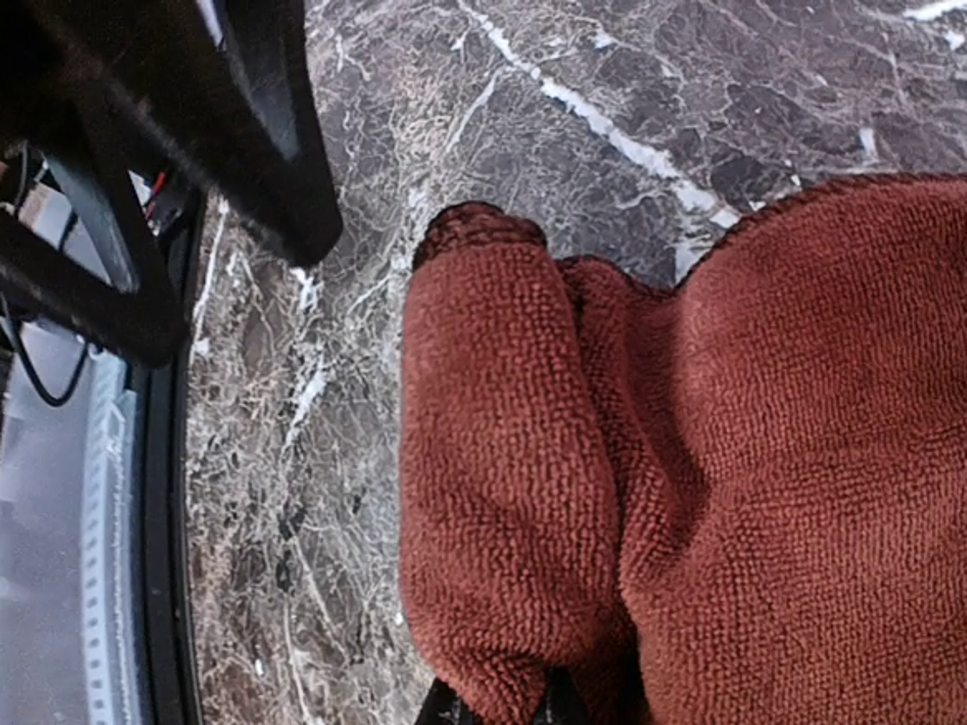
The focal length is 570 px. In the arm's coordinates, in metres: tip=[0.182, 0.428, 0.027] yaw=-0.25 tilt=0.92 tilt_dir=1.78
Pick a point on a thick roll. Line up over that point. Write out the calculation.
Thick roll: at (499, 497)
Spot straight below the gripper: (501, 686)
Gap right in the picture ≈ 0.011 m
Gap up in the picture ≈ 0.031 m
Picture right, in the arm's axes = (cos(yaw), sin(yaw)) = (cos(-0.25), sin(-0.25)) = (0.969, -0.247)
Picture up, in the arm's axes = (-sin(yaw), cos(yaw)) = (0.247, 0.969)
Move = gap right × picture right + gap up × picture up = 0.011 × (0.969, -0.247) + 0.031 × (0.247, 0.969) = (0.018, 0.027) m
New position = tip + move = (0.182, 0.428) + (0.018, 0.027) = (0.200, 0.455) m
Distance to move = √(0.018² + 0.027²) = 0.032 m
Lined up before the move (within 0.02 m)? 0.032 ≥ 0.02, so no
